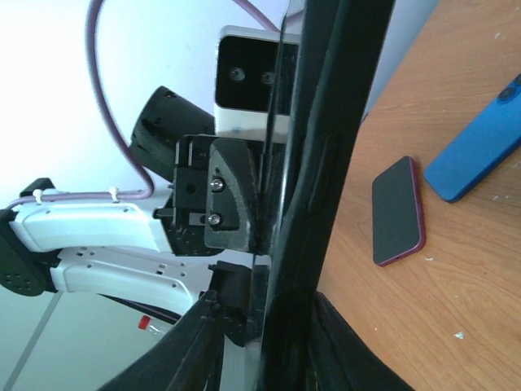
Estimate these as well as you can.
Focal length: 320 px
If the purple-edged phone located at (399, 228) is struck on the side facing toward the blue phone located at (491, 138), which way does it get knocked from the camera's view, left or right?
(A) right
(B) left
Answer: (B)
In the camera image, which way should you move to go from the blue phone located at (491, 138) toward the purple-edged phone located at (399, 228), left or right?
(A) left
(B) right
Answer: (A)
